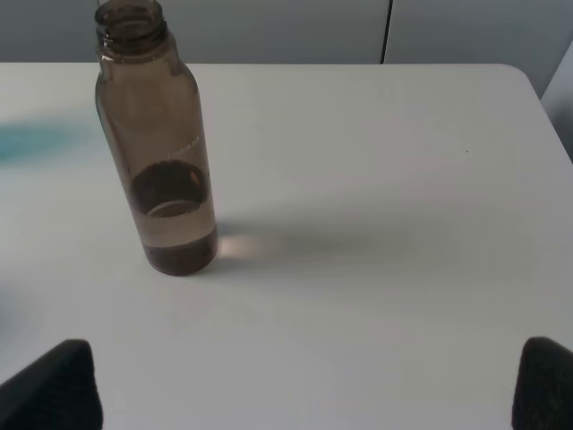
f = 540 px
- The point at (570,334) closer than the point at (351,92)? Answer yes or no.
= yes
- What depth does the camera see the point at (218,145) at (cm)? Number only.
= 56.4
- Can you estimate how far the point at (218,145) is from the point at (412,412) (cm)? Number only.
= 32.3
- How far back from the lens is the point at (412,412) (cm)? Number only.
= 37.9
